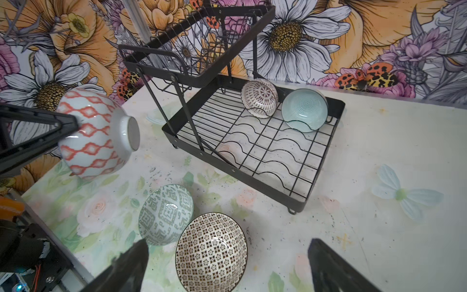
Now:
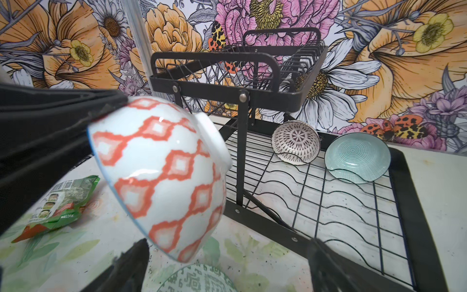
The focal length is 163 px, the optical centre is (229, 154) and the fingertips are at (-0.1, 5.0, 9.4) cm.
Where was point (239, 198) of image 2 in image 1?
[201, 145]
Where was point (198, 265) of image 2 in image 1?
[172, 185]
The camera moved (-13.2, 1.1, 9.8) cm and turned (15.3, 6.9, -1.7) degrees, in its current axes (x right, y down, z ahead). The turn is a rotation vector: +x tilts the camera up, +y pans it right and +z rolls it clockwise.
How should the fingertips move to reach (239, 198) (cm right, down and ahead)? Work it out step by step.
Match in image 1: (201, 145)
Lens distortion: small
With the camera's turn undone = (201, 145) rotated by (-15.3, -6.9, 1.7) degrees = (179, 188)
Shift in x = 179 - 239 = -60 px
Pixels from centre = 179 - 229 = -50 px
Depth = (focal length * move right - pixels from centre * move ahead) / shift = (163 * (-13.2) - (-50) * 9.8) / (-60) = (-2151.6 - (-490)) / (-60) = -1661.6 / (-60) = 27.7 cm
Right of the camera: about 1.9 cm
Down from the camera: about 6.9 cm
Offset = (right, down, depth) - fingertips = (1.9, 6.9, 27.7) - (-0.1, 5.0, 9.4) = (2.0, 1.9, 18.3) cm
If I closed now, would that point be between the fingertips? no
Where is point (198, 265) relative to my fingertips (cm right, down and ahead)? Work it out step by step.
Match in image 1: (172, 185)
Lens distortion: small
With the camera's turn undone = (172, 185) rotated by (-15.3, -6.9, 1.7) degrees = (140, 235)
Shift in x = 140 - 198 = -58 px
Pixels from centre = 140 - 229 = -89 px
Depth = (focal length * move right - pixels from centre * move ahead) / shift = (163 * (-13.2) - (-89) * 9.8) / (-58) = (-2151.6 - (-872.2)) / (-58) = -1279.4 / (-58) = 22.1 cm
Right of the camera: about -4.2 cm
Down from the camera: about 13.9 cm
Offset = (right, down, depth) - fingertips = (-4.2, 13.9, 22.1) - (-0.1, 5.0, 9.4) = (-4.1, 8.9, 12.7) cm
If I closed now, would that point be between the fingertips? no
